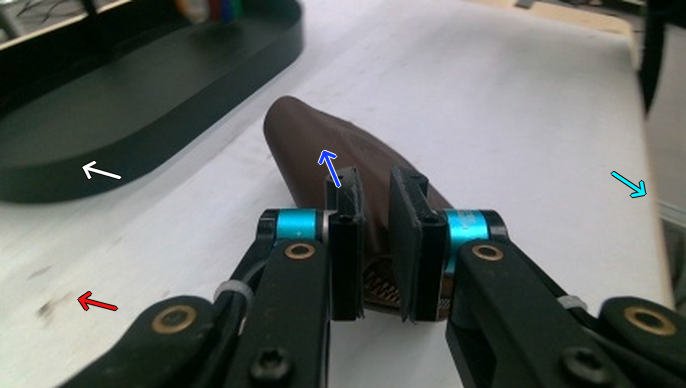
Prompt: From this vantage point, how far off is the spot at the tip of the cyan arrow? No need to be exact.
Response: 23 centimeters

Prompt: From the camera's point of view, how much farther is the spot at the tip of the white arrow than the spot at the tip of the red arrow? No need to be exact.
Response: 3 centimeters

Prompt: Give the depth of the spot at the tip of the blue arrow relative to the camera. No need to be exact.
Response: 15 centimeters

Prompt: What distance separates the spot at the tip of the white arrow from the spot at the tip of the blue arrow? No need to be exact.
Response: 14 centimeters

